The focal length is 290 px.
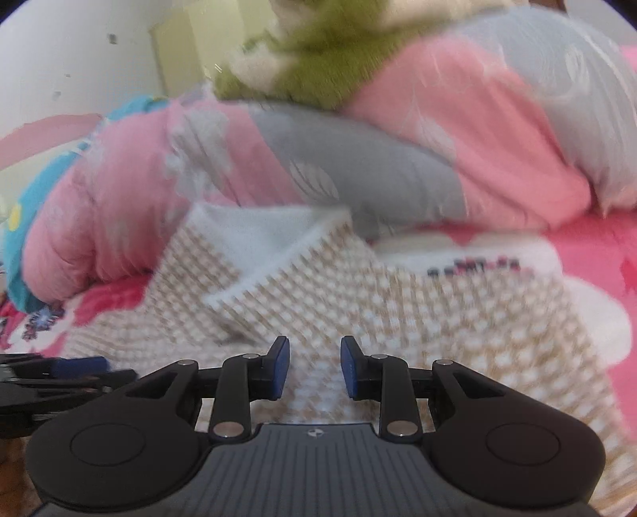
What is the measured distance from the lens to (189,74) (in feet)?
5.074

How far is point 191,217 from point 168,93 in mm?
2045

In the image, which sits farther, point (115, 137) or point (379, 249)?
point (115, 137)

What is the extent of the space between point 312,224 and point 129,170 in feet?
0.762

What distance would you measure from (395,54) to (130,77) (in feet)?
6.139

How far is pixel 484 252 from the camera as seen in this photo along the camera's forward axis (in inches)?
9.52

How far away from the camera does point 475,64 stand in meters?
0.179

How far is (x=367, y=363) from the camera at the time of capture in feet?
0.325

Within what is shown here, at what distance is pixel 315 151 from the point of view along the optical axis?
253 millimetres

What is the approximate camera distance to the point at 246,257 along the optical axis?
0.258 meters

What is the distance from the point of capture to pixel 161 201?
0.294 metres

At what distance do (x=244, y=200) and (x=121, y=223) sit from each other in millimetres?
166

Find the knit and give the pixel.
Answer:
(438,318)

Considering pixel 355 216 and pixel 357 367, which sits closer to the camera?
pixel 357 367

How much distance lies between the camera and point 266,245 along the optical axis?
26.5 centimetres

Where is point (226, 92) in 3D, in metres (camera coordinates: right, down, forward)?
(-0.103, -0.207, 0.288)

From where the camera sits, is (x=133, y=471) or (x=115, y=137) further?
(x=115, y=137)

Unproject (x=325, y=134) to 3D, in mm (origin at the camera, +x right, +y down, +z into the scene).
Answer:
(9, -124, 250)
